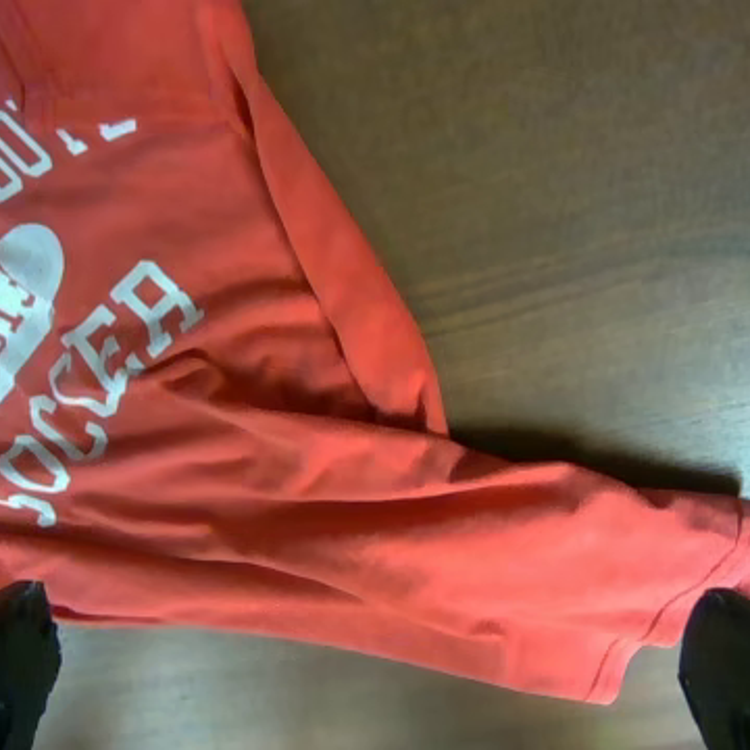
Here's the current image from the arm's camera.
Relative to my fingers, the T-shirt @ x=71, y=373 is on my left.
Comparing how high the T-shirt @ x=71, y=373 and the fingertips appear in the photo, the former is higher.
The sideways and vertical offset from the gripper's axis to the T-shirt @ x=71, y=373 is 0.170 m left and 0.088 m down.
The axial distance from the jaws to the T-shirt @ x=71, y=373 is 0.274 m.
